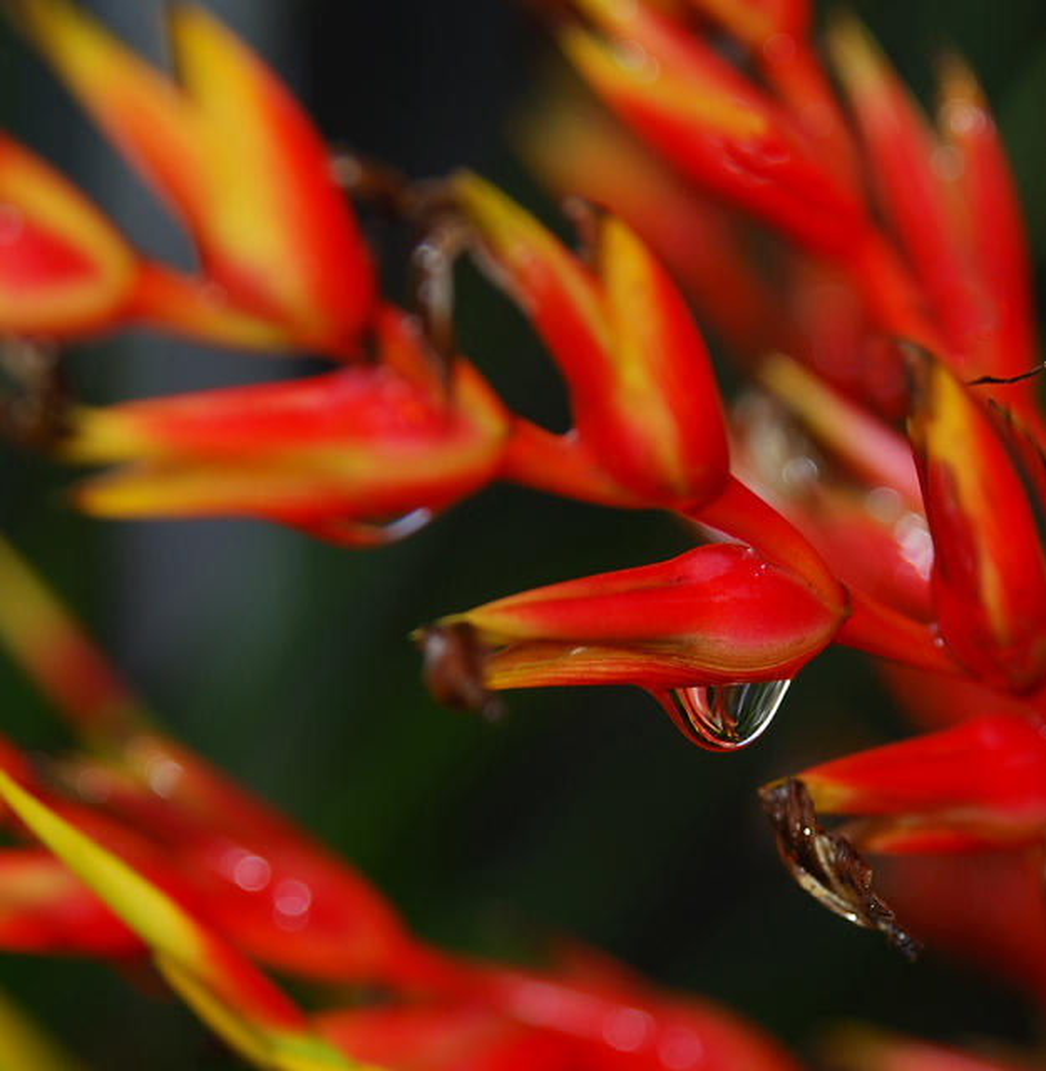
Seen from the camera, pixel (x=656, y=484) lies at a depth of 9.1 cm.
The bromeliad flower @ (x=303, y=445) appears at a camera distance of 9.8 cm.
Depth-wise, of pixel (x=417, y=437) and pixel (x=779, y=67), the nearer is pixel (x=417, y=437).
